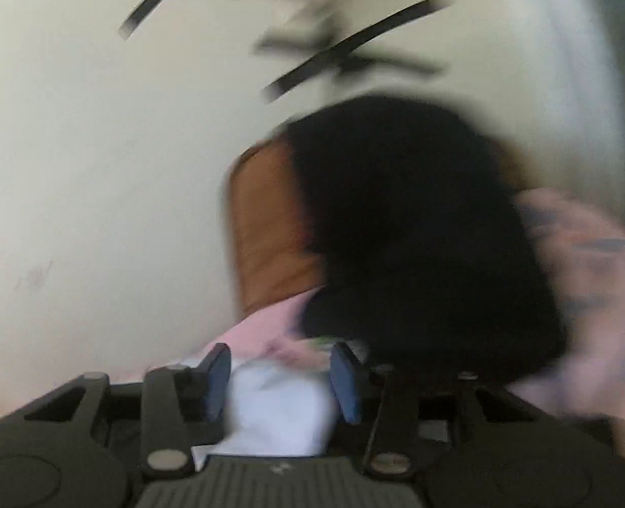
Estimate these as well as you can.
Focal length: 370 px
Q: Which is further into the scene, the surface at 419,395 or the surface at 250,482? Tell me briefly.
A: The surface at 419,395.
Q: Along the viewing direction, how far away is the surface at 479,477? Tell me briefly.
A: Roughly 50 millimeters.
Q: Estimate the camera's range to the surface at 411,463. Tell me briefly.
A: Depth: 56 millimeters.
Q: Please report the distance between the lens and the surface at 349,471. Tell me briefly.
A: Roughly 55 millimeters from the viewpoint.
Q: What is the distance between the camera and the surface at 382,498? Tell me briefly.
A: Roughly 48 millimeters.
